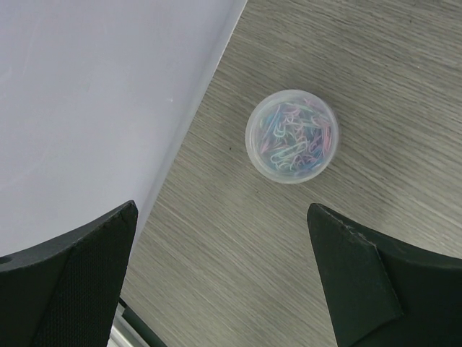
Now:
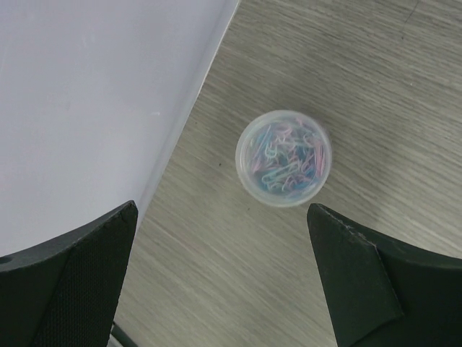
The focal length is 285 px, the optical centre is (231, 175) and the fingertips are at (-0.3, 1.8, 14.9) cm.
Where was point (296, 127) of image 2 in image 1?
[305, 108]
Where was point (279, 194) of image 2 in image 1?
[287, 172]
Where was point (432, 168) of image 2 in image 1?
[437, 148]
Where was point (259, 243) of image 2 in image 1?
[267, 225]
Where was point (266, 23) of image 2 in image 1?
[276, 10]
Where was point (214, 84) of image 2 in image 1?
[226, 70]
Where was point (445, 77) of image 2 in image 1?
[452, 59]
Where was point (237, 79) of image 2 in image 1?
[248, 66]
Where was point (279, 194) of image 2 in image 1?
[287, 173]
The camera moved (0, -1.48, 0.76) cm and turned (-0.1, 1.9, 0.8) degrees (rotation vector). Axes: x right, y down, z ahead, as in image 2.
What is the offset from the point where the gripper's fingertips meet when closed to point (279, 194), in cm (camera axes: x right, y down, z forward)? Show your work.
Match in image 1: (287, 172)
Lens distortion: small
Corrected for the turn = (287, 172) rotated by (0.1, -1.9, -0.8) degrees = (277, 171)
Shift in y = 171 − 194 = -23 px
Pixels from centre = 171 − 175 = -4 px
Depth = (focal length × move down − pixels from centre × move ahead) ÷ shift = (285 × (-1.48) − (-4) × 0.76) ÷ (-23) = (-421.8 − (-3.04)) ÷ (-23) = -418.76 ÷ (-23) = 18.2 cm
Right of the camera = (x − centre x) × depth ÷ focal length = (279 − 231) × 18.2 ÷ 285 = 3.1 cm
Down from the camera = (y − centre y) × depth ÷ focal length = (194 − 175) × 18.2 ÷ 285 = 1.2 cm
Offset = (right, down, depth) − fingertips = (3.1, 1.2, 18.2) − (-0.3, 1.8, 14.9) = (3.4, -0.6, 3.3) cm
Would closing now pinch that exact spot? no
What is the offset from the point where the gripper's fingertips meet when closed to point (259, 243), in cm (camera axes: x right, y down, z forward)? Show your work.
Match in image 1: (267, 225)
Lens distortion: small
Corrected for the turn = (267, 225) rotated by (0.1, -1.9, -0.8) degrees = (258, 224)
Shift in y = 224 − 243 = -19 px
Pixels from centre = 224 − 175 = 49 px
Depth = (focal length × move down − pixels from centre × move ahead) ÷ shift = (285 × (-1.48) − 49 × 0.76) ÷ (-19) = (-421.8 − 37.24) ÷ (-19) = -459.04 ÷ (-19) = 24.2 cm
Right of the camera = (x − centre x) × depth ÷ focal length = (259 − 231) × 24.2 ÷ 285 = 2.4 cm
Down from the camera = (y − centre y) × depth ÷ focal length = (243 − 175) × 24.2 ÷ 285 = 5.8 cm
Offset = (right, down, depth) − fingertips = (2.4, 5.8, 24.2) − (-0.3, 1.8, 14.9) = (2.7, 4.0, 9.3) cm
Would closing now pinch that exact spot? no
